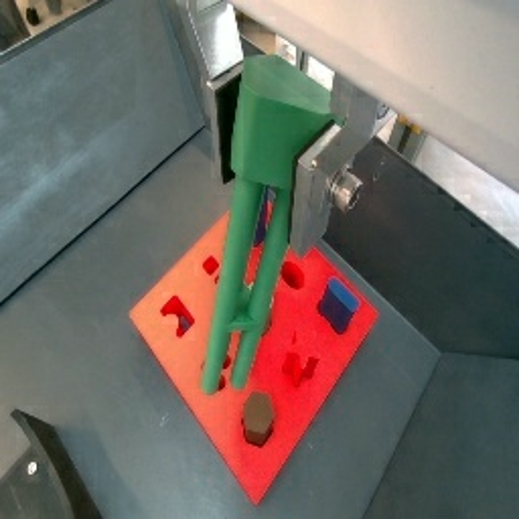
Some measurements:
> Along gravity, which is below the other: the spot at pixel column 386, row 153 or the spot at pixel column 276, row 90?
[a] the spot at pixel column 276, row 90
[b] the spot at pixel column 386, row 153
b
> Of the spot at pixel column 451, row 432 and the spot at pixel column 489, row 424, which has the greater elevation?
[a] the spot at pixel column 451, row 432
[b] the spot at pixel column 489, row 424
b
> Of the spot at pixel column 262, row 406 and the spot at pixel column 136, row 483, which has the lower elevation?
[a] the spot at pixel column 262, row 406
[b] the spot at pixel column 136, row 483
b
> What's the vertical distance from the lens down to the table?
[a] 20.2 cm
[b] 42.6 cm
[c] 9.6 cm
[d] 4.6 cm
b
